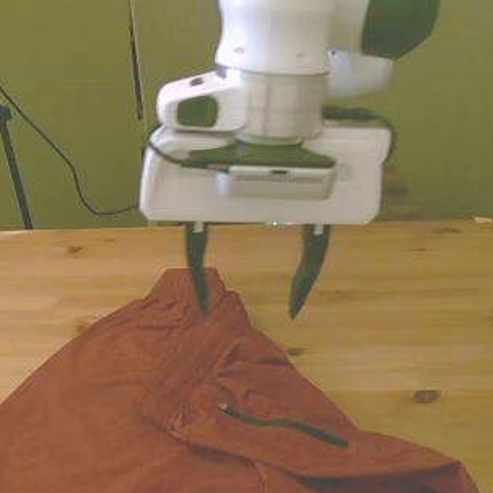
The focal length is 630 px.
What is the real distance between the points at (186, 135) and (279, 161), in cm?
7.9
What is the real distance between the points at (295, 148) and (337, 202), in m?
0.06
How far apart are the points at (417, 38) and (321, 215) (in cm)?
16.3
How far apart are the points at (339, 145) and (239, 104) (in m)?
0.09
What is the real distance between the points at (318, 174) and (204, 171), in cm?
9.2
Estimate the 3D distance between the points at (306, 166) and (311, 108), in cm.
5.5
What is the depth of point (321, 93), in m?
0.47
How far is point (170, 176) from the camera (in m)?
0.51
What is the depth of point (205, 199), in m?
0.52
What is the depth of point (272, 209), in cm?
52.3
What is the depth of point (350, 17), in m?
0.51
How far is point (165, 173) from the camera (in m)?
0.50
